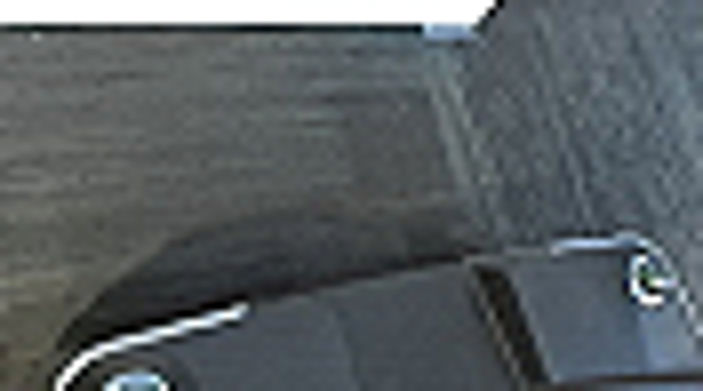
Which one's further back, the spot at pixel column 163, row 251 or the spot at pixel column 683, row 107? The spot at pixel column 683, row 107 lies farther out.
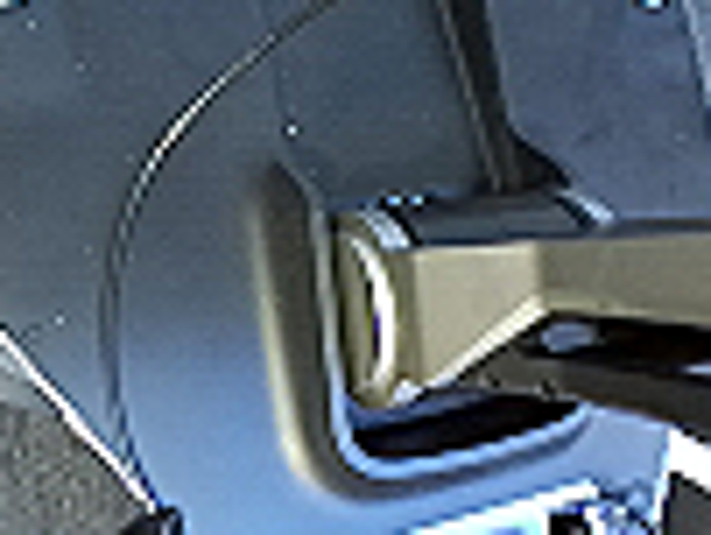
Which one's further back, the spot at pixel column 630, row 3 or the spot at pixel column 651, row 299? The spot at pixel column 630, row 3 lies farther out.
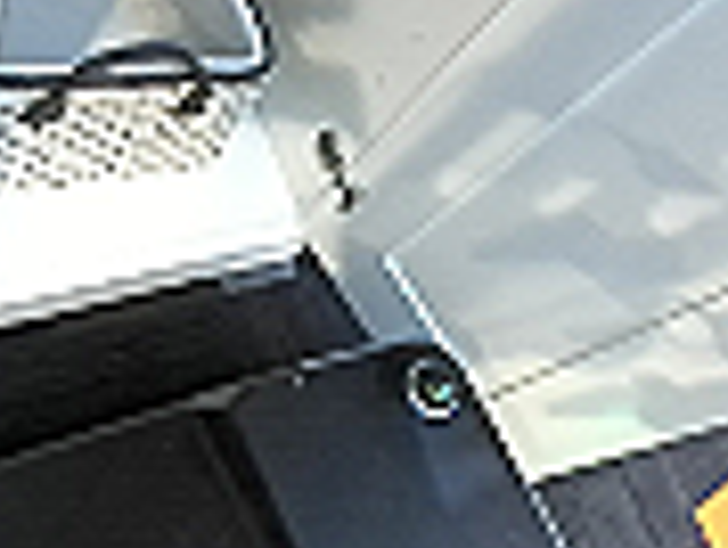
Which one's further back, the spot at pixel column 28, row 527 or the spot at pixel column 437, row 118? The spot at pixel column 437, row 118 lies farther out.
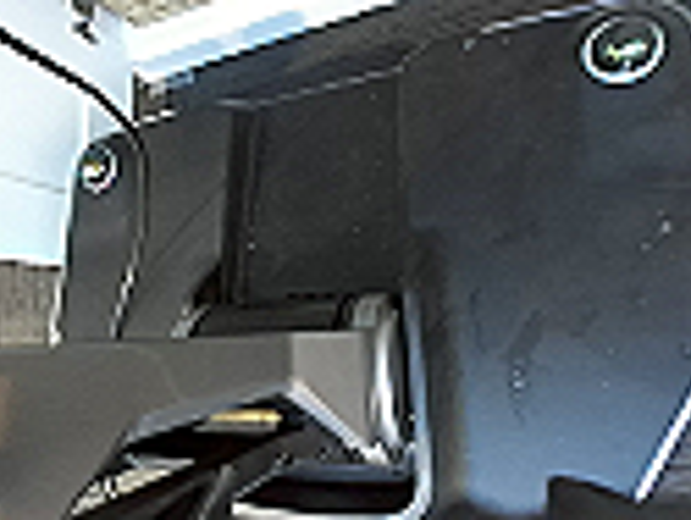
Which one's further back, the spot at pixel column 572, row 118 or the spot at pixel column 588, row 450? The spot at pixel column 572, row 118 lies farther out.
